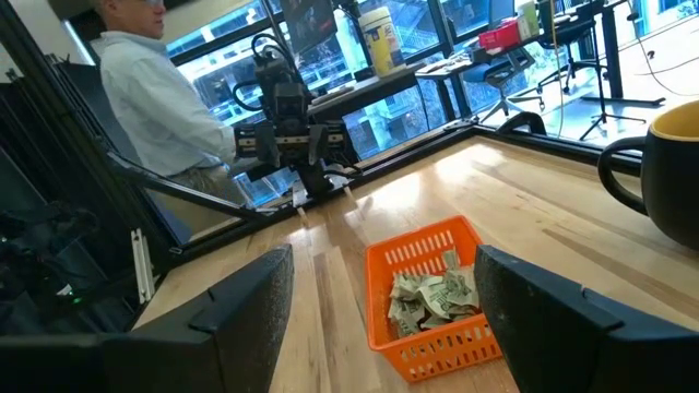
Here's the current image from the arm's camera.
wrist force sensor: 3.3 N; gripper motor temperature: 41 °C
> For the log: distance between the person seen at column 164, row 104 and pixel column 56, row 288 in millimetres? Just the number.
503
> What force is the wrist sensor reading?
The wrist force sensor reads 3.3 N.
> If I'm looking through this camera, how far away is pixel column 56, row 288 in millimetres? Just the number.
774
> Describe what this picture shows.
A robot gripper's camera looks over a wooden table holding an orange basket of crumpled banknotes and a dark mug, with a person and another robot arm behind.
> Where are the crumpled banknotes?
In the orange basket
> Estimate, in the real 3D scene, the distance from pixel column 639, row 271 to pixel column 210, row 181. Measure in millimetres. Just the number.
1048
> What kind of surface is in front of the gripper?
It is a light wooden tabletop.
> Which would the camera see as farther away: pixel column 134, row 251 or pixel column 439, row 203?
pixel column 134, row 251
